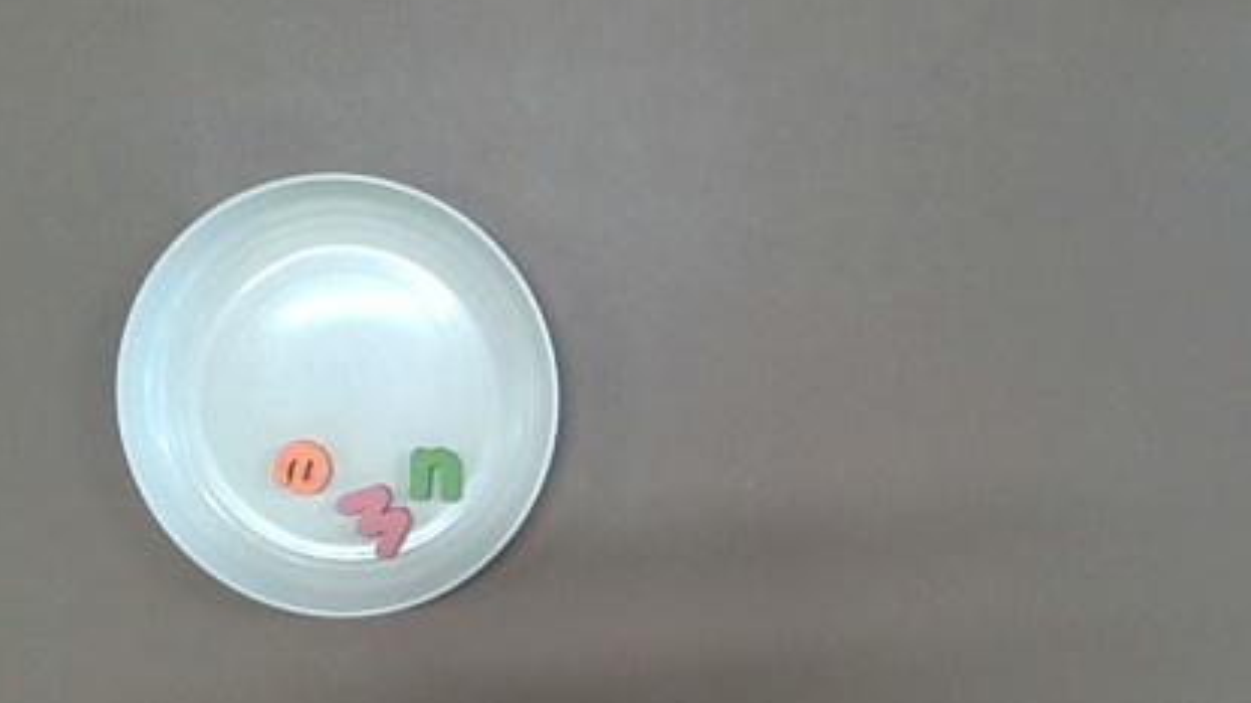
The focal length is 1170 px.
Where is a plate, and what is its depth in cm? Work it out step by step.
Position in the image: (336, 354)
Edge pixels: (337, 176), (337, 617)
Size in pixels = 617 - 176 = 441 px
Actual size ~ 19.8 cm
Distance from the camera = focal length * actual size / size in pixels = 1170 * 19.8 / 441 = 52.5 cm
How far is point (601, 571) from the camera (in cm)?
55.4
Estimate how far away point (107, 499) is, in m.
0.55
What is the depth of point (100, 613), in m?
0.56
